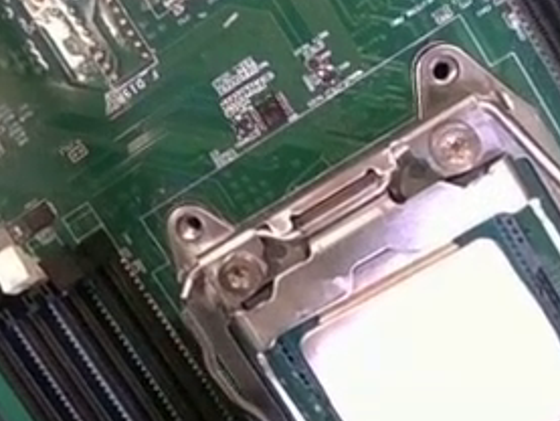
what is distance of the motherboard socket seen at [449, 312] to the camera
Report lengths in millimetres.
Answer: about 152 mm
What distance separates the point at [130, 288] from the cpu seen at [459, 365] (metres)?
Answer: about 0.067 m
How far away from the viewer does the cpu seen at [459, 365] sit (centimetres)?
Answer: about 15.4 cm
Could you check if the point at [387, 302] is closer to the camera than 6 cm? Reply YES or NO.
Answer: NO
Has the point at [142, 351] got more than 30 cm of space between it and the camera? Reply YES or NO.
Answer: NO
